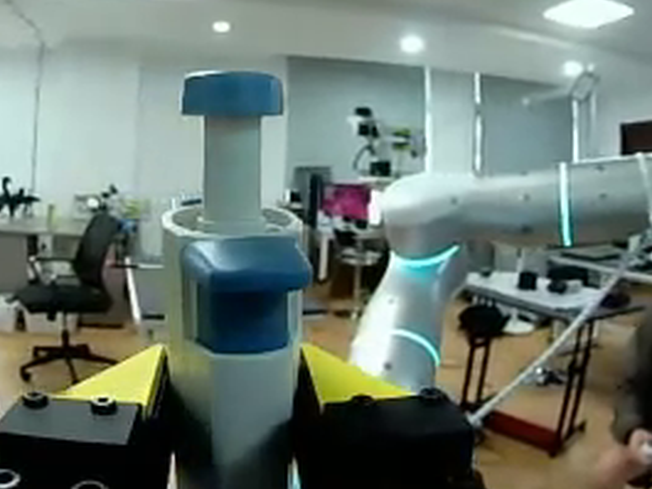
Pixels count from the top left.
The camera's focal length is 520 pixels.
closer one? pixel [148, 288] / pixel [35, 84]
pixel [148, 288]
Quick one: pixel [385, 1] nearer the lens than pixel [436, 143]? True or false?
true
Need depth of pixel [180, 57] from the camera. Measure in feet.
16.2 ft
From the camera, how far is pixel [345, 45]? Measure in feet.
16.3 ft
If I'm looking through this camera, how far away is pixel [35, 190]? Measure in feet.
15.1 ft
